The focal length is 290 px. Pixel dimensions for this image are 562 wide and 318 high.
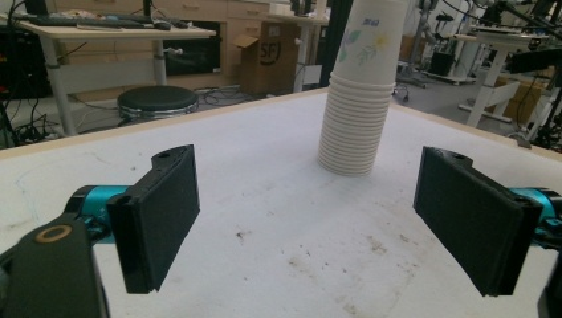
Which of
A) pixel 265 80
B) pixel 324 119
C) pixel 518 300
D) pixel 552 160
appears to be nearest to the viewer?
pixel 518 300

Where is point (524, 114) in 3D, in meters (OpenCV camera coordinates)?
(2.355, -0.429, 2.765)

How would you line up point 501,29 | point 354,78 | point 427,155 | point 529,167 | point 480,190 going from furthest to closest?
point 501,29 → point 529,167 → point 354,78 → point 427,155 → point 480,190

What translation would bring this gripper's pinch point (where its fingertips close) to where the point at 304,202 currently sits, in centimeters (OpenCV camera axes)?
(1.4, 3.6, 17.7)

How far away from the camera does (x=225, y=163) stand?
0.343 m

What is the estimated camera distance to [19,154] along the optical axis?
1.037 ft

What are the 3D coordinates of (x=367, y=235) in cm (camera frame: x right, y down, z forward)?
(7.7, 6.8, 25.6)

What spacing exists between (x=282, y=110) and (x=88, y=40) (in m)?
1.102

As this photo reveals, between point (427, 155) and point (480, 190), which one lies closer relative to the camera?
point (480, 190)

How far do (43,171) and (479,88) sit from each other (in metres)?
5.054

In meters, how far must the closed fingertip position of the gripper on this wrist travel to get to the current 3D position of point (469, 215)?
0.055

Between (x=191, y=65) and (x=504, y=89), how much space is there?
9.097 ft

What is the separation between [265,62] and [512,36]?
70.14 inches

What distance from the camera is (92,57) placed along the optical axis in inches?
71.74

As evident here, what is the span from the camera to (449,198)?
0.088 m

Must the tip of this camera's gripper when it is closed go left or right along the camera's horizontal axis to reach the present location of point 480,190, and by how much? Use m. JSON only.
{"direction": "right", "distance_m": 0.043}

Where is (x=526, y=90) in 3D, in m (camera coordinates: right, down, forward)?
(2.311, -0.641, 2.685)

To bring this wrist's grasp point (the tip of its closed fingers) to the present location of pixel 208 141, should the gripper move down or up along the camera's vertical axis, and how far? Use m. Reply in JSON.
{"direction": "up", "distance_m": 0.032}

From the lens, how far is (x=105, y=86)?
165.6 centimetres

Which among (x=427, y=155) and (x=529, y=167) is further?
(x=529, y=167)

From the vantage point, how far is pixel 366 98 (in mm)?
303

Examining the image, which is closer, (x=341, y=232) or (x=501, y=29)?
(x=341, y=232)

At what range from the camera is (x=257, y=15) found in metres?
2.788

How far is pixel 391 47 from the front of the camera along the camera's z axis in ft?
0.940

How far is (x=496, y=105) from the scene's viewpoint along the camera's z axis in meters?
2.791

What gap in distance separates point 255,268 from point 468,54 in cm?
503.9

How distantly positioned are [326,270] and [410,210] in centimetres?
13.1
